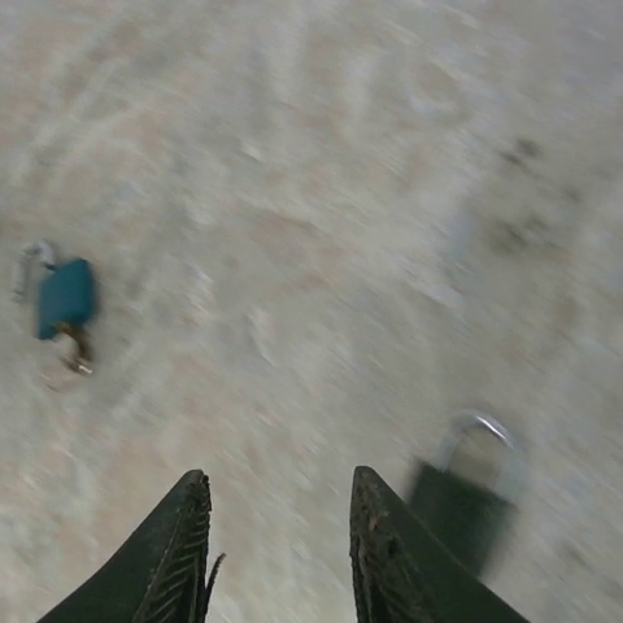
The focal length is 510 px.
Along where the gripper points, the separation between its tips and the key located at (66,303) is 17cm.
Measured against the claw, the key located at (66,303) lies left.
